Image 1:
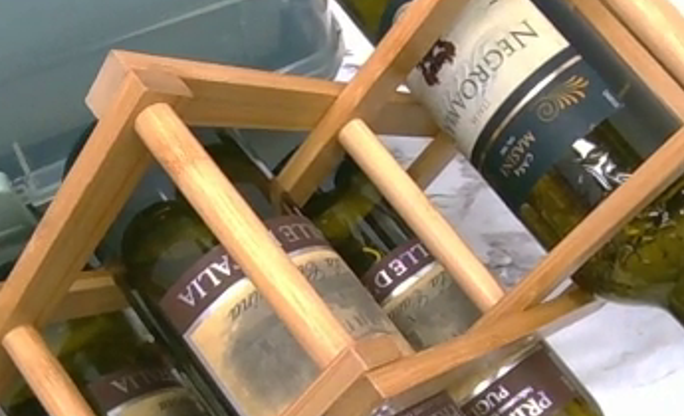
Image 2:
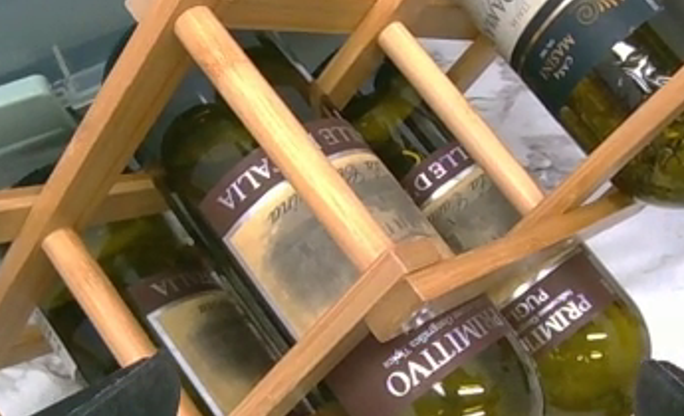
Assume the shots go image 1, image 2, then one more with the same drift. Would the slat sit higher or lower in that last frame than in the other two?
higher
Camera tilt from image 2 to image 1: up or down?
up
